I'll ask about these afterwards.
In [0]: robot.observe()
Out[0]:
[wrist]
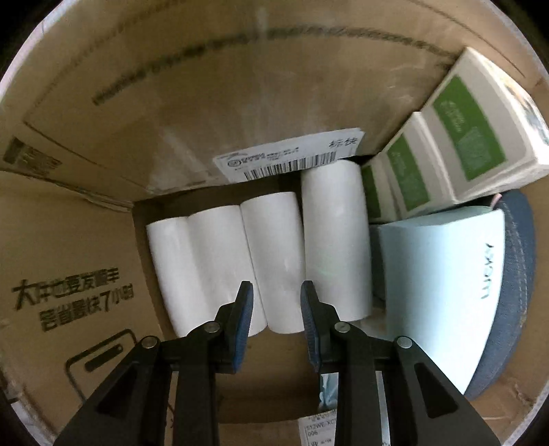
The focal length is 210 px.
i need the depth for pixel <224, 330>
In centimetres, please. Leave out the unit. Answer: 8
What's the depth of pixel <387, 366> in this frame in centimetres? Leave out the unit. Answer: 6
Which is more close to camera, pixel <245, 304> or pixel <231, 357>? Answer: pixel <231, 357>
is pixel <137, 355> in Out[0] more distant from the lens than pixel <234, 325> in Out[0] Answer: Nope.
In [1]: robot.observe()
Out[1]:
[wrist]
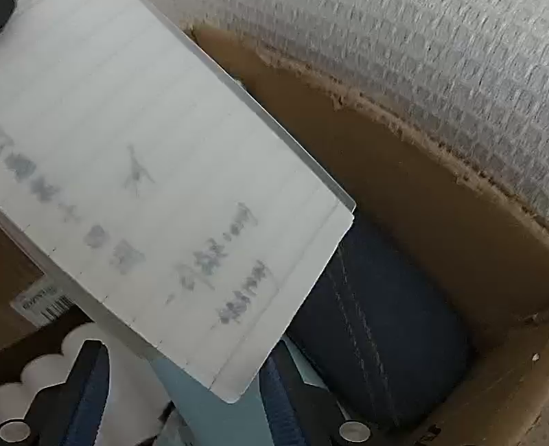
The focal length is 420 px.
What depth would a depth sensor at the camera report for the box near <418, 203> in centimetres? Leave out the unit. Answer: 16
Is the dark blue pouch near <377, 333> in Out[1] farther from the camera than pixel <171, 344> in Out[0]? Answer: Yep.
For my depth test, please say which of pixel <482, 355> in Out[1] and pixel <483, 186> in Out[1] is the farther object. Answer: pixel <482, 355> in Out[1]
